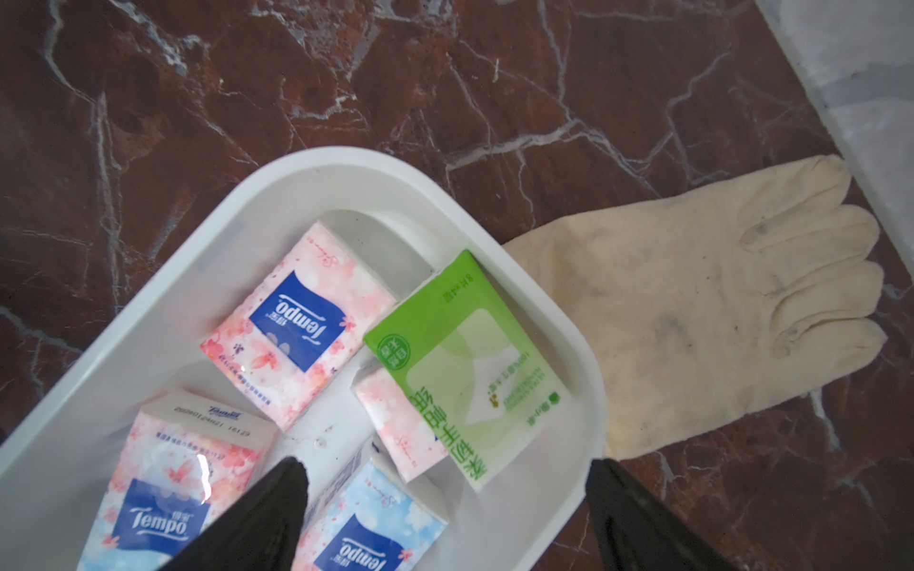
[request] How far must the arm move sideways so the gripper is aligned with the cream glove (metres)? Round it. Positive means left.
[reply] -0.15
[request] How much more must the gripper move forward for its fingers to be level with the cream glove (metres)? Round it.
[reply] 0.11
